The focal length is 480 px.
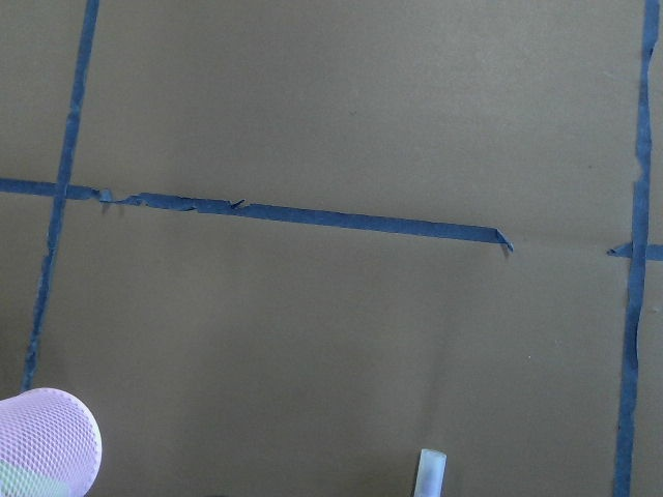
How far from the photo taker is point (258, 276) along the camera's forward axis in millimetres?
329

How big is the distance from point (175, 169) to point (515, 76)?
0.246 metres

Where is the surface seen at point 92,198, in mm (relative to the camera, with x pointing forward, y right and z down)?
(344, -173, -35)

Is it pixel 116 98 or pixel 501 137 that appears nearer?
pixel 501 137

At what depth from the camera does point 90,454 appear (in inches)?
12.46

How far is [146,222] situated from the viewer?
13.37 inches

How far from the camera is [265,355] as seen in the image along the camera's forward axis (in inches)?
12.74

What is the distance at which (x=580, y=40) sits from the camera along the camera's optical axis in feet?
1.076

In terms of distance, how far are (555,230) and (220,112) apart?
0.805 feet

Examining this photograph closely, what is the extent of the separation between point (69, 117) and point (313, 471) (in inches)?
12.02

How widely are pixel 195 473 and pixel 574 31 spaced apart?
39.6 cm

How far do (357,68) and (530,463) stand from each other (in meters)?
0.287

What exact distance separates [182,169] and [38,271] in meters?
0.127

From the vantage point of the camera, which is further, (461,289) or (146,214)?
(146,214)

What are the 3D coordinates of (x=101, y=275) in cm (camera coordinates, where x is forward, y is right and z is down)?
(33.8, -16.4, 2.1)

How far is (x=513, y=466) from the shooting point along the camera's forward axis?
30.4 cm

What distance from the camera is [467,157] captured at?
1.070 ft

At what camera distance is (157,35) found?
354mm

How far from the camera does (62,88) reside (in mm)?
355

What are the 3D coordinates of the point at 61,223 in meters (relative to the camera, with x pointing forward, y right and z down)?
(0.344, -0.195, -0.017)

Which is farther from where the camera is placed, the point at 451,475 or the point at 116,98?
the point at 116,98
